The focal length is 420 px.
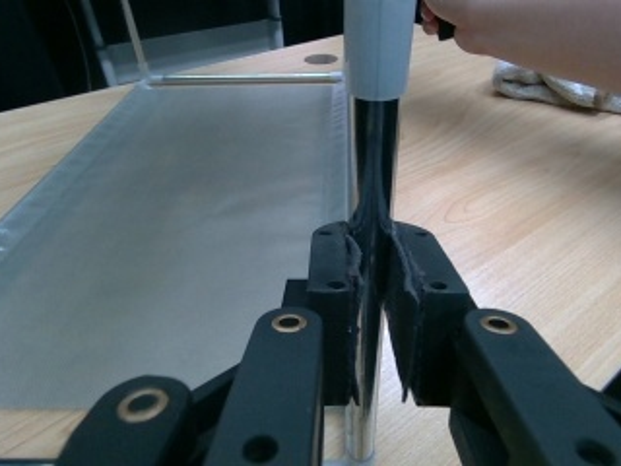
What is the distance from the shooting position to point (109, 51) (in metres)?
1.63

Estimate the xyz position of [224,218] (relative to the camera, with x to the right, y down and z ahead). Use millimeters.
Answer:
(-66, -11, 328)

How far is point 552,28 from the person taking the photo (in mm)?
325

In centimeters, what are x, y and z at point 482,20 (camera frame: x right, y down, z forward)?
(15.0, -18.5, 35.9)

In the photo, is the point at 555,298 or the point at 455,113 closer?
the point at 555,298

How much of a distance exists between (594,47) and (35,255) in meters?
0.44

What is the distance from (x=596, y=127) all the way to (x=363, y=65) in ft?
1.48

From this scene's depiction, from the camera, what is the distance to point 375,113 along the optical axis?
8.2 centimetres

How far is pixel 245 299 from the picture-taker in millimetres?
263

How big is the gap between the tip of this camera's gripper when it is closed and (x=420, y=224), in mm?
209

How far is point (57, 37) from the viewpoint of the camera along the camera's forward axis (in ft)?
4.83

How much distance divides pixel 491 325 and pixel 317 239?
0.04m

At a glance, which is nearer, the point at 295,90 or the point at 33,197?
the point at 33,197

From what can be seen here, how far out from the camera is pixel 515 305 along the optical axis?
246 millimetres

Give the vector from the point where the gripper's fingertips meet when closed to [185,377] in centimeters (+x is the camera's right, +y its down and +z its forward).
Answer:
(-8.0, 6.8, 11.0)

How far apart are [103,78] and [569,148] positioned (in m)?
1.76

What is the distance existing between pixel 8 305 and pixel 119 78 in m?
1.68

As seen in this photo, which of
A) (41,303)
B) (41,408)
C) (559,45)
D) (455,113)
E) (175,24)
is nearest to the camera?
(41,408)

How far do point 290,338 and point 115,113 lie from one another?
50.3cm

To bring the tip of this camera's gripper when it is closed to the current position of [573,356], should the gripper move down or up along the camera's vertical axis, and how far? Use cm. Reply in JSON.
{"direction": "down", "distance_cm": 5.8}

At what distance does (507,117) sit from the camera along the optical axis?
0.44 meters

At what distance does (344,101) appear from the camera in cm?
49.4

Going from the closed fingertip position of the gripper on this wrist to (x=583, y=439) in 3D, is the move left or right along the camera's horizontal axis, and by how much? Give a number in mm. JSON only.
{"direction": "right", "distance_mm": 17}

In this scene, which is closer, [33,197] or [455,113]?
[33,197]

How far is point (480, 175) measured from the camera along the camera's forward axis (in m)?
0.36

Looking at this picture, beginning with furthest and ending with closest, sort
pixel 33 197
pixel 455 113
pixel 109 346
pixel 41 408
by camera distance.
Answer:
pixel 455 113, pixel 33 197, pixel 109 346, pixel 41 408

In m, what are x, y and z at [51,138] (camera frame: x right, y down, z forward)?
(-0.270, -0.098, 0.450)
